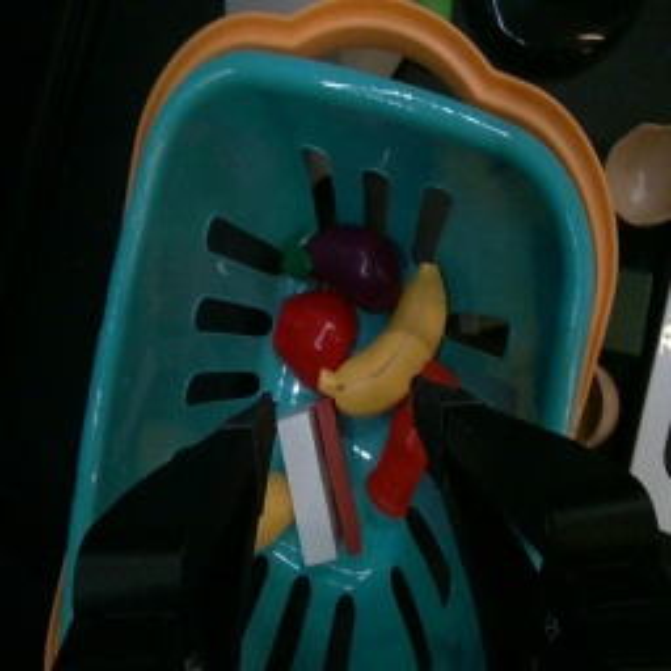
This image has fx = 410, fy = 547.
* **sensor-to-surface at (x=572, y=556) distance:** 7.1 centimetres
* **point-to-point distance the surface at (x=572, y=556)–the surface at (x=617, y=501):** 1.1 centimetres
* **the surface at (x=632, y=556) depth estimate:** 7.2 centimetres
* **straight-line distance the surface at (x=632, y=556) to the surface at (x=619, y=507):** 0.7 centimetres
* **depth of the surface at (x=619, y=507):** 7.2 centimetres
